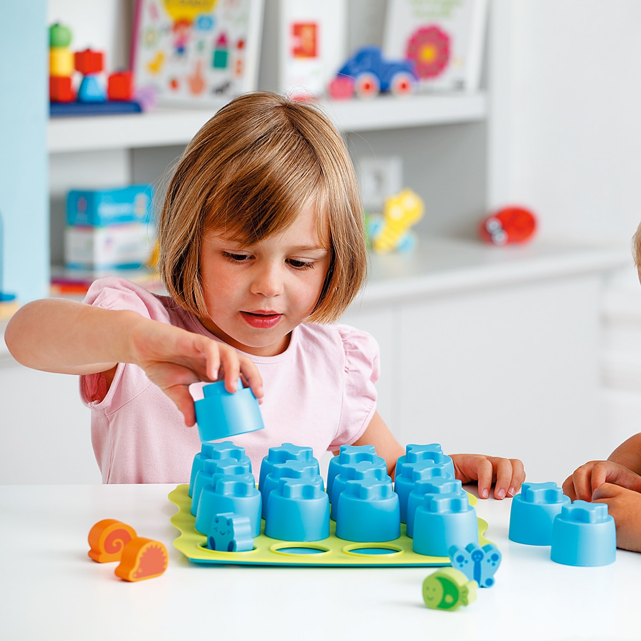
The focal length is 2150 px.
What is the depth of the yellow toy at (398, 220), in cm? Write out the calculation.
Opposite edges: (404, 188), (404, 252)
Real size ~ 10.8 cm
Apparent size = 252 - 188 = 64 px
Distance = focal length * real size / apparent size = 2150 * 10.8 / 64 = 362.8 cm
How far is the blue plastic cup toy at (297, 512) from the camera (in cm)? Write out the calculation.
Opposite edges: (297, 479), (297, 541)
Real size ~ 4.7 cm
Apparent size = 541 - 479 = 62 px
Distance = focal length * real size / apparent size = 2150 * 4.7 / 62 = 163.0 cm
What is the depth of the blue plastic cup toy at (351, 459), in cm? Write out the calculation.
Opposite edges: (326, 489), (386, 465)
Real size ~ 5.2 cm
Apparent size = sqrt((386 - 326)**2 + (489 - 465)**2) = 65 px
Distance = focal length * real size / apparent size = 2150 * 5.2 / 65 = 172.0 cm
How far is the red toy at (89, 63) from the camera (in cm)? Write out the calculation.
Opposite edges: (74, 61), (104, 61)
Real size ~ 4.2 cm
Apparent size = 104 - 74 = 30 px
Distance = focal length * real size / apparent size = 2150 * 4.2 / 30 = 301.0 cm
